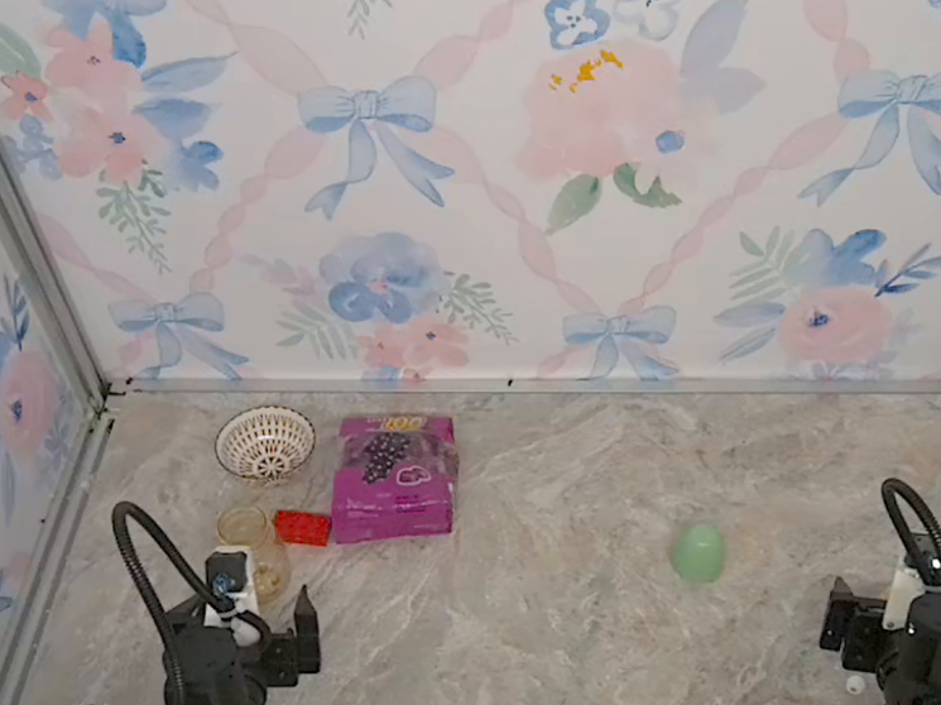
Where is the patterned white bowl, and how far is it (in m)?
(264, 442), 1.154 m
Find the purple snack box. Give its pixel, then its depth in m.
(395, 476), 1.054 m
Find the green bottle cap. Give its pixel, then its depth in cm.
(699, 552), 104.4 cm
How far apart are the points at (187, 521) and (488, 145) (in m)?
0.55
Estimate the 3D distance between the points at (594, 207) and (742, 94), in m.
0.20
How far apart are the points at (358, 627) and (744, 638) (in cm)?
41.4
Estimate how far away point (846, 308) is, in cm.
118.7
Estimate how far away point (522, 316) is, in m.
1.19
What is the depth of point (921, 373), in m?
1.28
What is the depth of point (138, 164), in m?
1.03
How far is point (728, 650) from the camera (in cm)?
99.7
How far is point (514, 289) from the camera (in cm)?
116.0
